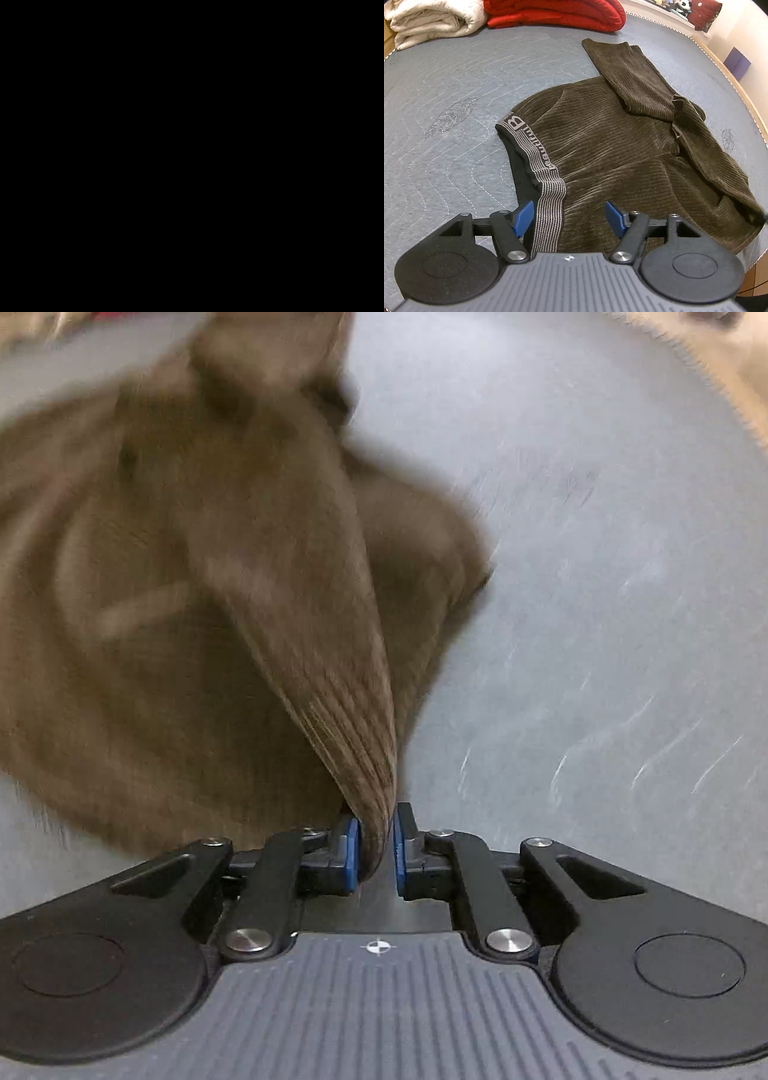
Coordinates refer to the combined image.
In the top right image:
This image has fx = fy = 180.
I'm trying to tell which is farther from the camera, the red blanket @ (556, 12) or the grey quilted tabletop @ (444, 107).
red blanket

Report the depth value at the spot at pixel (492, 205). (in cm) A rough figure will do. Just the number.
27

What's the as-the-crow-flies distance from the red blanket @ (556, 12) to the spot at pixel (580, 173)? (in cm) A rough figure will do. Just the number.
70

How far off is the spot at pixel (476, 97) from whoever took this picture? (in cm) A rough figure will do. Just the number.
38

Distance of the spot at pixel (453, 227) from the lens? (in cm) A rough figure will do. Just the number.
8

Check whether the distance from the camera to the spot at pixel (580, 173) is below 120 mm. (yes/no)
No.

